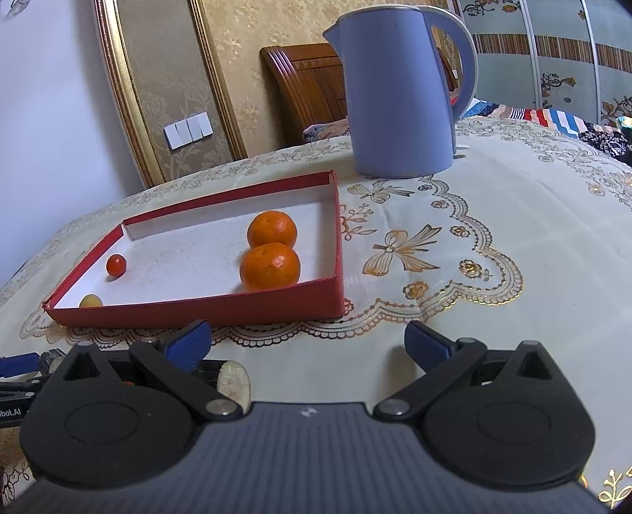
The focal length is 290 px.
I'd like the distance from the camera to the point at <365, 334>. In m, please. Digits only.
0.170
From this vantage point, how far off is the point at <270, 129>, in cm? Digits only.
120.1
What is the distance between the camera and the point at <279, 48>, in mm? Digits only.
1066
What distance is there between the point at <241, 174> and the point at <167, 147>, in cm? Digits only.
57.8
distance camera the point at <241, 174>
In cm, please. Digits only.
52.7
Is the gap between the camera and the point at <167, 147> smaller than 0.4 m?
Nope
